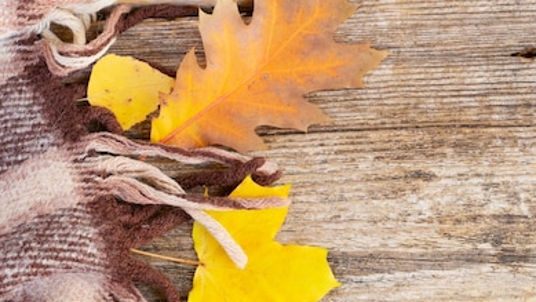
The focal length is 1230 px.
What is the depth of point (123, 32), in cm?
68.3
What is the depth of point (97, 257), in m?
0.652
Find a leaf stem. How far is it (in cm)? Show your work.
Location: (167, 258)
Edges: (130, 250), (200, 264)
Size in pixels = √((200 - 130)² + (264 - 250)²) = 71 px
True size ≈ 3.9 cm
Depth = focal length × true size / size in pixels = 1230 × 3.9 / 71 = 67.6 cm
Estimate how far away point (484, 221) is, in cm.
68.1
